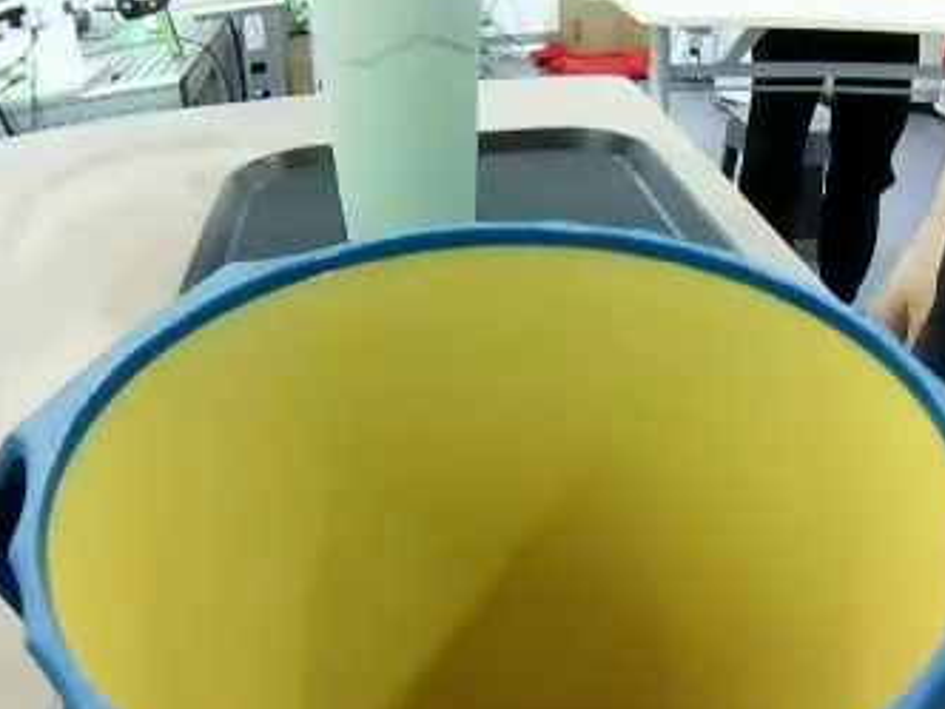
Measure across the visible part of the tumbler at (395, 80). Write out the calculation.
True size ≈ 7.7 cm
Edges: (319, 90), (480, 71)
Size in pixels = sqrt((480 - 319)^2 + (90 - 71)^2) = 162 px
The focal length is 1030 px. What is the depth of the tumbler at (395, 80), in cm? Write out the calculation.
Distance from the camera = focal length * true size / size in pixels = 1030 * 7.7 / 162 = 49.0 cm
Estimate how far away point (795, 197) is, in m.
2.018
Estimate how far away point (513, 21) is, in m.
4.573
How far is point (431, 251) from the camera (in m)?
0.111
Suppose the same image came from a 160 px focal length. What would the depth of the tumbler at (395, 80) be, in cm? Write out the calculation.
Distance from the camera = focal length * true size / size in pixels = 160 * 7.7 / 162 = 7.6 cm
